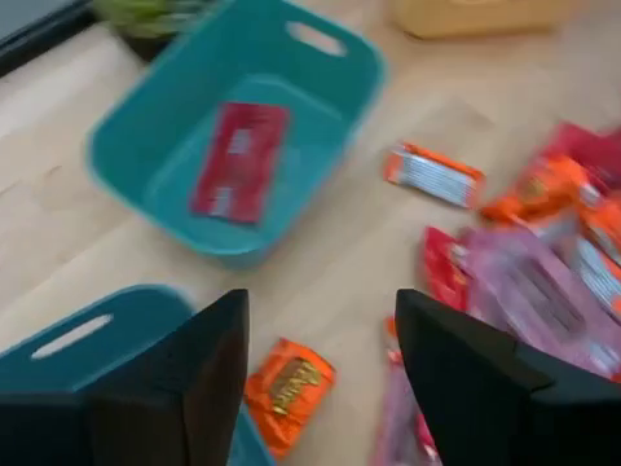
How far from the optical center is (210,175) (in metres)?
0.345

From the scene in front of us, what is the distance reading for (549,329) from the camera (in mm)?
295

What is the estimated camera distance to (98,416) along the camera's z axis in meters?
0.037

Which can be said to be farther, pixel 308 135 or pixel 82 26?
pixel 82 26

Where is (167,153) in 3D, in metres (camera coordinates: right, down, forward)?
(-0.120, -0.067, 0.344)

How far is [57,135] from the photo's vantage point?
0.363 metres

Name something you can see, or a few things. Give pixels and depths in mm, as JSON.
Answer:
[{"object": "teal bowl", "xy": [87, 342], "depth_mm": 254}, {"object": "lone orange candy", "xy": [434, 175], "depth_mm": 352}]

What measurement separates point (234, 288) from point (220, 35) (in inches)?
8.03

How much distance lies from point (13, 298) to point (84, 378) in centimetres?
9.1

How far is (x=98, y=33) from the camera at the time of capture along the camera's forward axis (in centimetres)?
41.2

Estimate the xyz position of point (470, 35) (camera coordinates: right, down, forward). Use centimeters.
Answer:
(16.2, -20.1, 43.6)

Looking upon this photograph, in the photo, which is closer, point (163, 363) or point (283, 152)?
point (163, 363)

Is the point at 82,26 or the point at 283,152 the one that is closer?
the point at 283,152

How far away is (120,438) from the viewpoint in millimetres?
42

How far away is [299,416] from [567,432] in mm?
242

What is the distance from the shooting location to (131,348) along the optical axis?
0.288m

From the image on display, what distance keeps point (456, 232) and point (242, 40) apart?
24.1 cm

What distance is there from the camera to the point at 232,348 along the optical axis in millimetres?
87
